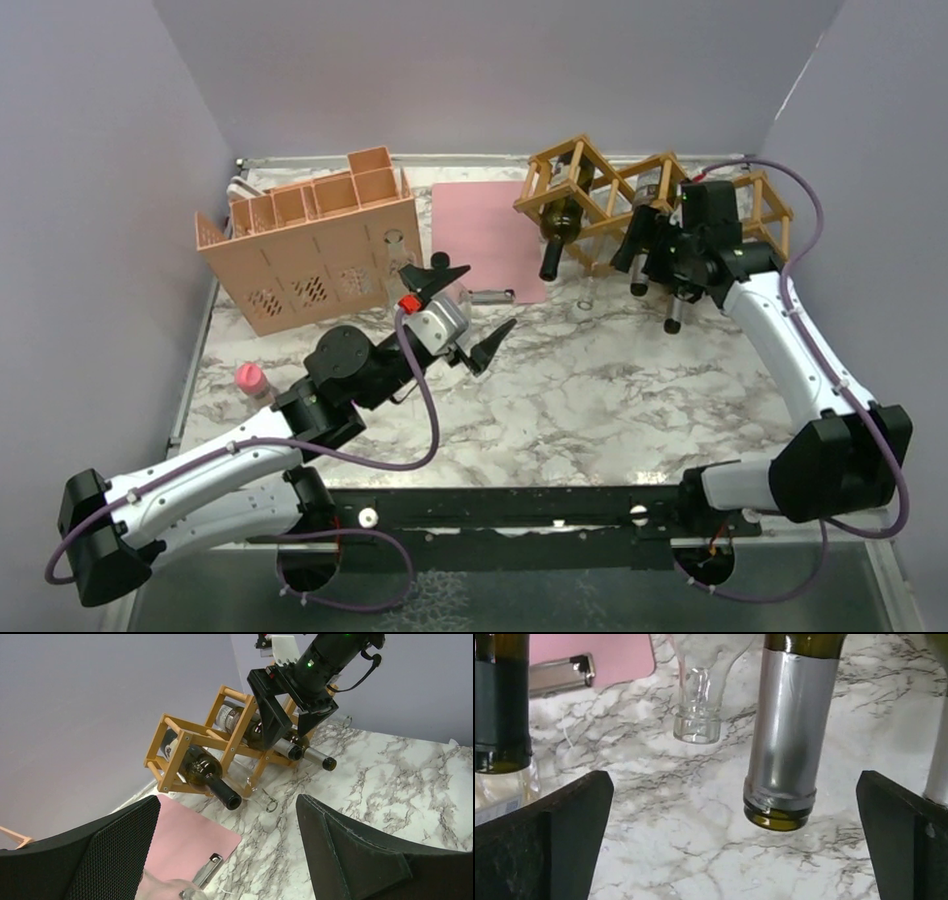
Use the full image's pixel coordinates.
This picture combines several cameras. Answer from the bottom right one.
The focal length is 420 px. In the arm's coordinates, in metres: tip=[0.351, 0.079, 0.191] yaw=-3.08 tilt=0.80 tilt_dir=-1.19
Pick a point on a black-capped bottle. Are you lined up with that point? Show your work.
Black-capped bottle: at (496, 686)
Where the gripper would land, going straight down: (749, 770)
Error right in the image ≈ -0.127 m
Error up in the image ≈ 0.033 m
Image right, in the arm's axes = (cos(yaw), sin(yaw)) = (cos(-3.08), sin(-3.08)) = (-0.998, -0.062)
Image up, in the arm's axes = (-sin(yaw), cos(yaw)) = (0.062, -0.998)
Move = error right × image right + error up × image up = -0.127 × (-0.998, -0.062) + 0.033 × (0.062, -0.998) = (0.129, -0.025) m
Target = tip + move = (0.351, 0.079) + (0.129, -0.025) = (0.480, 0.054) m
Distance to move = √(0.129² + (-0.025)²) = 0.131 m
Lined up (within 0.02 m)? 0.131 ≥ 0.02, so no
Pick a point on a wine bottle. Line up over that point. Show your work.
Wine bottle: at (788, 734)
Where the gripper would land, going straight down: (749, 770)
Error right in the image ≈ 0.016 m
Error up in the image ≈ 0.015 m
Image right, in the arm's axes = (cos(yaw), sin(yaw)) = (cos(-3.08), sin(-3.08)) = (-0.998, -0.062)
Image up, in the arm's axes = (-sin(yaw), cos(yaw)) = (0.062, -0.998)
Move = error right × image right + error up × image up = 0.016 × (-0.998, -0.062) + 0.015 × (0.062, -0.998) = (-0.015, -0.016) m
Target = tip + move = (0.351, 0.079) + (-0.015, -0.016) = (0.336, 0.063) m
Distance to move = √((-0.015)² + (-0.016)²) = 0.022 m
Lined up before moving (within 0.02 m)? 0.022 ≥ 0.02, so no
